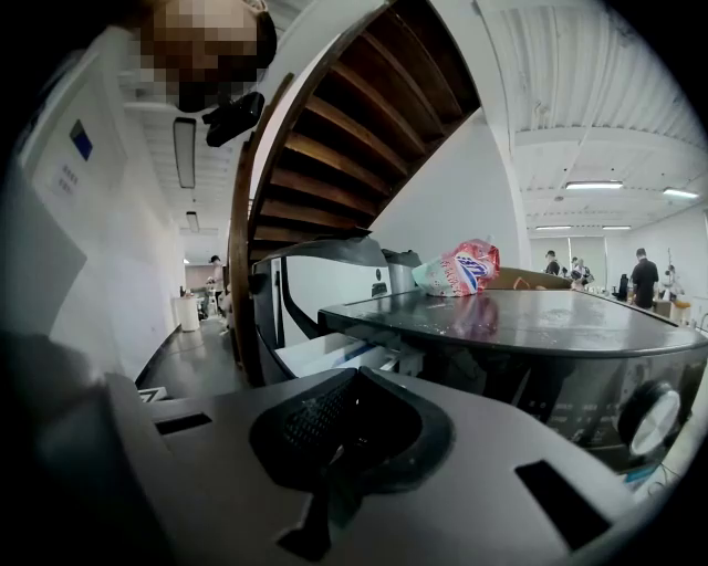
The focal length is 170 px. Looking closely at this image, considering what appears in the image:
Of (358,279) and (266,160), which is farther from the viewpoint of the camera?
(266,160)

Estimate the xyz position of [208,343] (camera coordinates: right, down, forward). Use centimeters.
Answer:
(-260.4, 108.1, 219.2)

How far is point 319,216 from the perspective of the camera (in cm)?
162.8

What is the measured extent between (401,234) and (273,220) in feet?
4.346

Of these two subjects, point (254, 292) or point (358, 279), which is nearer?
point (358, 279)

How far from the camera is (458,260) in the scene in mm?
432

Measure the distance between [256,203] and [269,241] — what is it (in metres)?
0.449

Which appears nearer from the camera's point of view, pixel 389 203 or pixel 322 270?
pixel 322 270

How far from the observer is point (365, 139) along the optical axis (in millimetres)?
1094

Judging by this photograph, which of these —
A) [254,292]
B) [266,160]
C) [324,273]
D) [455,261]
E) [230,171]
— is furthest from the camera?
[230,171]

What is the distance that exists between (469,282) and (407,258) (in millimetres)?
892

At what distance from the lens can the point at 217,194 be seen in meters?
2.391

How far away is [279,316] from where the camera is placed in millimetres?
673

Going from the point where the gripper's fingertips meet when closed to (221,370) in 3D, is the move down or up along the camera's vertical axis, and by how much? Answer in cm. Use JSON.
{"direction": "down", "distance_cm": 98.0}

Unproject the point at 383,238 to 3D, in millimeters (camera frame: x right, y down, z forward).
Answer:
(278, -504, 1941)

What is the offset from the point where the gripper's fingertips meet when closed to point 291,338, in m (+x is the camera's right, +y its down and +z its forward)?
(-0.268, 0.182, 0.519)

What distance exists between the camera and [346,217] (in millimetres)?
1892

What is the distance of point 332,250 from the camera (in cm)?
59.3

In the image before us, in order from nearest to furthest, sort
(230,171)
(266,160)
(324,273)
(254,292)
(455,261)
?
(455,261), (324,273), (254,292), (266,160), (230,171)

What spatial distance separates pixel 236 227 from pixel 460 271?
174.9cm

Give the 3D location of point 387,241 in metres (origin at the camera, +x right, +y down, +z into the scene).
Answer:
(0.325, -0.456, 1.907)

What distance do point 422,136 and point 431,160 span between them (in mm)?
269

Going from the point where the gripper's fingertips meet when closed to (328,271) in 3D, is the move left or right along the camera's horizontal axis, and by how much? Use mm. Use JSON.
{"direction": "left", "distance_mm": 106}

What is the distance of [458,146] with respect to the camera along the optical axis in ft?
4.082

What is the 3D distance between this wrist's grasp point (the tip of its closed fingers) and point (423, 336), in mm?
98

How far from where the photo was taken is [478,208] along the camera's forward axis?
1.267 metres

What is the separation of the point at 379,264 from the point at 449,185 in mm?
1296
